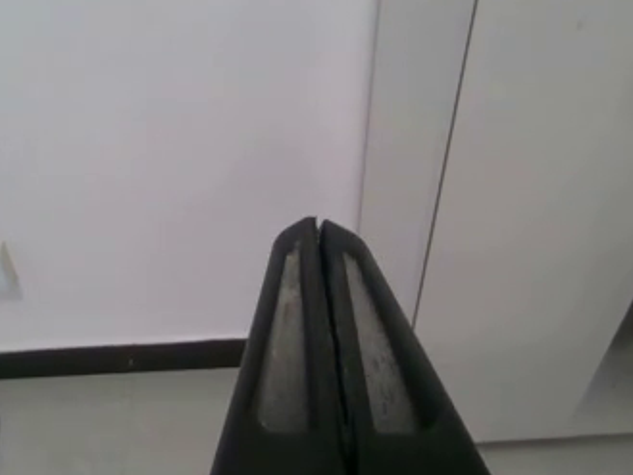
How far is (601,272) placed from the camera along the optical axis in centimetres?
62.9

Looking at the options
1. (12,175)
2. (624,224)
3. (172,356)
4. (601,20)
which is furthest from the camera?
(172,356)

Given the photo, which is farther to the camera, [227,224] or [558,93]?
[227,224]

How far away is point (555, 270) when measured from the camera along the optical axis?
0.618 meters

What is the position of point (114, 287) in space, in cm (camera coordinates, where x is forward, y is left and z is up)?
(87.0, 28.8, -7.1)

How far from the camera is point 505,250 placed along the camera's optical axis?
1.939ft

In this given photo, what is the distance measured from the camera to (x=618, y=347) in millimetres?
902

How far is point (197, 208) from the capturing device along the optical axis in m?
0.809

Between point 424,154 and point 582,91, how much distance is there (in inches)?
5.09

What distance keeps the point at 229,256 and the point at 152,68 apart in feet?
0.923

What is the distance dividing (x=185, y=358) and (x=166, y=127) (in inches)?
15.40

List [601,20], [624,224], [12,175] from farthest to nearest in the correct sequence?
[12,175]
[624,224]
[601,20]

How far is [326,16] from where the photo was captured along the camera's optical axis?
692 millimetres

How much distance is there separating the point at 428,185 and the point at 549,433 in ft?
1.415

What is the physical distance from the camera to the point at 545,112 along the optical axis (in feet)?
1.659

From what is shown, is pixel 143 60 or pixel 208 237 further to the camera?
pixel 208 237

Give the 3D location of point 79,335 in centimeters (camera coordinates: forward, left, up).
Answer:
(91.6, 35.7, -14.7)

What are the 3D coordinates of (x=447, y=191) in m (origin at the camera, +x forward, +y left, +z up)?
(0.537, -0.106, 0.037)

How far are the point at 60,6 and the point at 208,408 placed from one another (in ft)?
1.903

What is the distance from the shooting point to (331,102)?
29.56 inches

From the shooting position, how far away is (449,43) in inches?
18.96

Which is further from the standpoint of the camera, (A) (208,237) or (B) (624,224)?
(A) (208,237)

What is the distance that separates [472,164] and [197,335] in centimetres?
56.8
